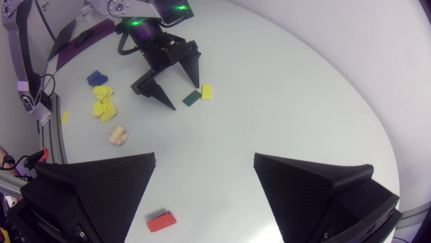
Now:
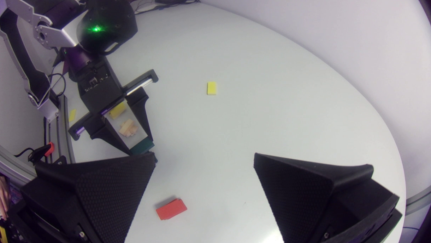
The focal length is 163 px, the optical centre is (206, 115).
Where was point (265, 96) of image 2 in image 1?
[264, 103]
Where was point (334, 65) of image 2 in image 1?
[339, 67]
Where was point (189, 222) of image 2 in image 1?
[178, 234]
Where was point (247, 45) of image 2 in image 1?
[248, 41]
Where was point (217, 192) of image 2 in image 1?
[206, 207]
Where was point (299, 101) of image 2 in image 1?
[300, 109]
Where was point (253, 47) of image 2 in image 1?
[254, 44]
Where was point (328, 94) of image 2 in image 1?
[331, 100]
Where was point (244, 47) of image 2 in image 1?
[244, 44]
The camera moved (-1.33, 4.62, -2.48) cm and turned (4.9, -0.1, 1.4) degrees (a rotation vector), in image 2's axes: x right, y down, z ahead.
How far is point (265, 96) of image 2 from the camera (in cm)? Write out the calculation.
Same point in image 1: (264, 103)
Lens distortion: small
With the camera's turn undone = (264, 103) rotated by (-4.9, 0.1, -1.4) degrees = (264, 116)
Disparity in y = 116 − 96 = 20 px
Pixels from centre = 116 − 115 = 1 px
Depth = (focal length × move down − pixels from centre × move ahead) / disparity = (163 × 4.62 − 1 × (-2.48)) / 20 = (753.06 − (-2.48)) / 20 = 755.54 / 20 = 37.8 cm
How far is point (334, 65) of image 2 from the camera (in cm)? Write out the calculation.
Same point in image 1: (339, 67)
Lens distortion: too large to triangulate
Depth by eye ≈ 47.4 cm
